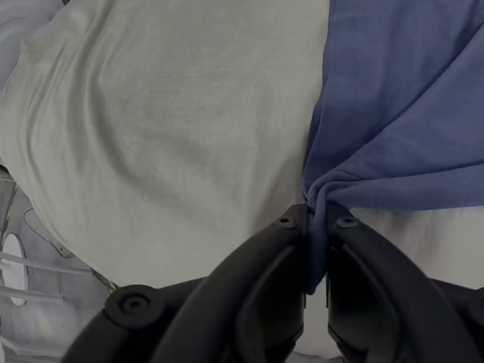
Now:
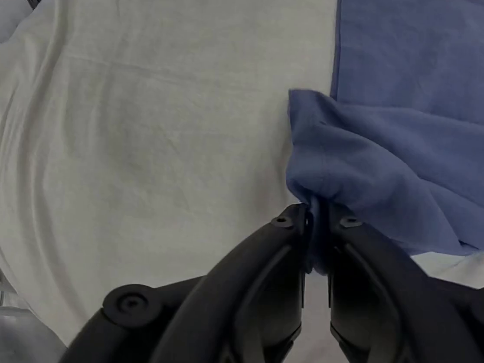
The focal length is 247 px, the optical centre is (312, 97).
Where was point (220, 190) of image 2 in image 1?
[257, 33]
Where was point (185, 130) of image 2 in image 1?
[230, 11]
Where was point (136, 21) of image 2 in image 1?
out of view
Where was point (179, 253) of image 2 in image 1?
[223, 74]
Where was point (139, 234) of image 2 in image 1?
[191, 73]
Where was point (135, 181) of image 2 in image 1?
[190, 44]
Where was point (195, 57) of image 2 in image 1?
out of view
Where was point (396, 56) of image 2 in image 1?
out of view
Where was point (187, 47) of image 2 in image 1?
out of view
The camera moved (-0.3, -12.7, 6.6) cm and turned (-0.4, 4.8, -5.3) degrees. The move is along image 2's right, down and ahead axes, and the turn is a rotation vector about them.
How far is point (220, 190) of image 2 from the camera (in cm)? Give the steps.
In image 1: (257, 33)
Lens distortion: too large to triangulate
Estimated depth ≈ 14.8 cm
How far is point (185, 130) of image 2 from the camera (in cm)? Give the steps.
In image 1: (230, 11)
Lens distortion: too large to triangulate
Estimated depth ≈ 17.0 cm
